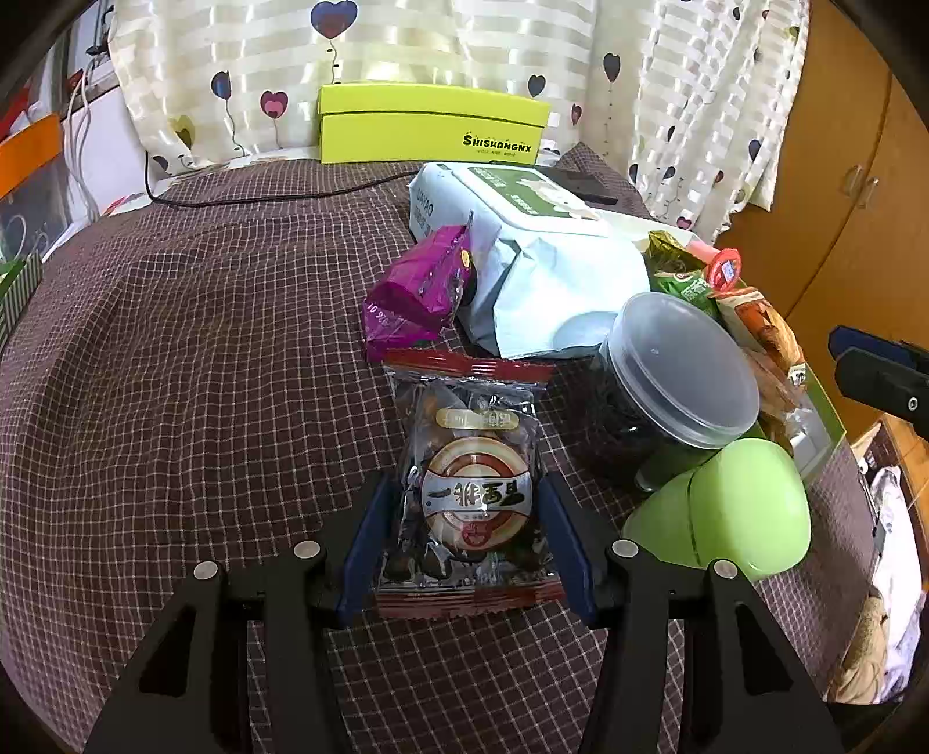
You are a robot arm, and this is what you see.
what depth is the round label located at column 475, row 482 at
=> about 110 millimeters
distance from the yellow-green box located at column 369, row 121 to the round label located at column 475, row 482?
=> about 376 millimeters
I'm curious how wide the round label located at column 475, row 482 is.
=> about 35 millimeters
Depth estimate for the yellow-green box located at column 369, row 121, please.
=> about 291 millimeters
